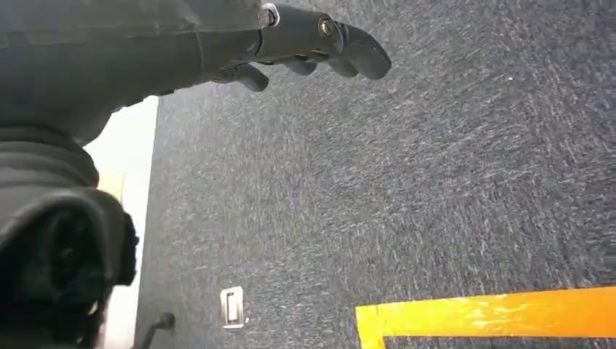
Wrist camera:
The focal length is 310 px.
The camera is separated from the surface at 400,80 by 67 centimetres.
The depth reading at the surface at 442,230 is 55 centimetres.
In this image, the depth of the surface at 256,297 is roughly 90 centimetres.
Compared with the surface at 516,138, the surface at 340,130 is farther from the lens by 27 centimetres.
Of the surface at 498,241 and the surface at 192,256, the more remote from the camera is the surface at 192,256.
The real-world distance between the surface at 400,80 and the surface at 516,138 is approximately 27 centimetres.
